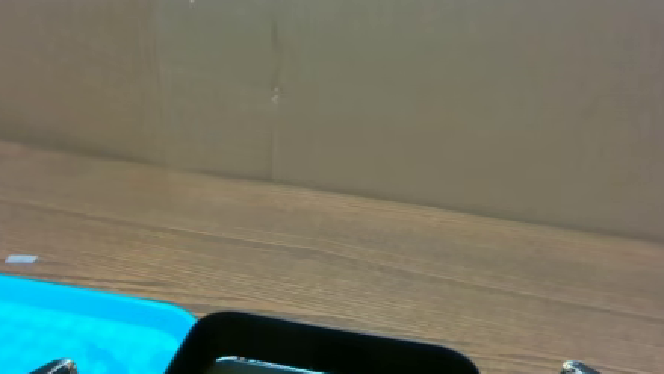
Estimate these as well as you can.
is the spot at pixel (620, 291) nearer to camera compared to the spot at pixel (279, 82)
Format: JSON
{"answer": true}

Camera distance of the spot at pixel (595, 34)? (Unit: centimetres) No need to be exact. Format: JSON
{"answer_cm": 53}

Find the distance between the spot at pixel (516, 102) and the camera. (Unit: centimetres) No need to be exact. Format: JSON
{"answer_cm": 57}

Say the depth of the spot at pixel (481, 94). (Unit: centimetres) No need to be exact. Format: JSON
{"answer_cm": 57}

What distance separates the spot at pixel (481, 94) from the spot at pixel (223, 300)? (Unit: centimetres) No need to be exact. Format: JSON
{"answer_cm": 37}

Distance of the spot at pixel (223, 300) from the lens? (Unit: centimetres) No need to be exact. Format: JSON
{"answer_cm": 41}

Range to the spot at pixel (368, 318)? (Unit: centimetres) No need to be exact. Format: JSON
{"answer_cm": 41}

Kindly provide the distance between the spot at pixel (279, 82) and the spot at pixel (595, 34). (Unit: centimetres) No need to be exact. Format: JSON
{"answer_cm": 35}

